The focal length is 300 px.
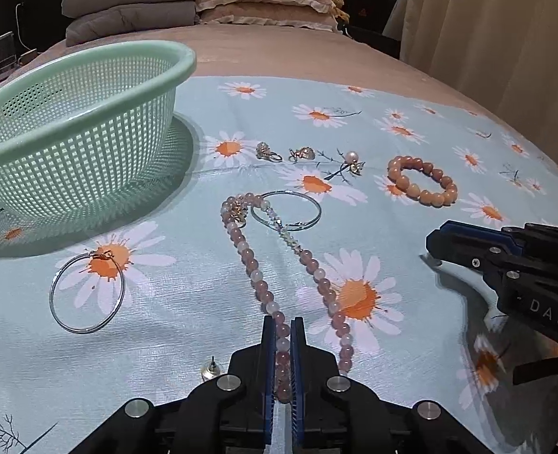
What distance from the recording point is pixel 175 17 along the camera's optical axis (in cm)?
100.1

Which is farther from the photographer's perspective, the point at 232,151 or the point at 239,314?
the point at 232,151

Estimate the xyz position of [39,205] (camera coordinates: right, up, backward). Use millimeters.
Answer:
(-146, 17, -137)

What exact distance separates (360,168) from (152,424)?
0.769 ft

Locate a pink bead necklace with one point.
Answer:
(254, 272)

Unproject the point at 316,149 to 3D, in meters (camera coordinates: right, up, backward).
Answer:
(0.033, 0.068, -0.253)

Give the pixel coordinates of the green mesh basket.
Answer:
[65,142]

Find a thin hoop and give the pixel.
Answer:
(87, 291)

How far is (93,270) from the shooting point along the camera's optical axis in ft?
0.435

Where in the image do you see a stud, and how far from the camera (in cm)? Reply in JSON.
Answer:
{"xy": [210, 368], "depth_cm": 11.2}

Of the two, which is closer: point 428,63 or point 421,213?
point 421,213

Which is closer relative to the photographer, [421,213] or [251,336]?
[251,336]

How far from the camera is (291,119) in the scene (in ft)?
0.952

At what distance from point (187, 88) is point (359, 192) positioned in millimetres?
247

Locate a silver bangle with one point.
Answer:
[286, 209]

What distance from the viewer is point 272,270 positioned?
153mm

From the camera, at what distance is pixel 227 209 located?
182 mm

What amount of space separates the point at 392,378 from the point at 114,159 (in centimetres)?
19.0

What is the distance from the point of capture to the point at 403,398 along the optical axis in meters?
0.113

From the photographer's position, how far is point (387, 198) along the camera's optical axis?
0.721 ft

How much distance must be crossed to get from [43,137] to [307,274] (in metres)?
0.151

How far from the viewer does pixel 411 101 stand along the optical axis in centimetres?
44.5
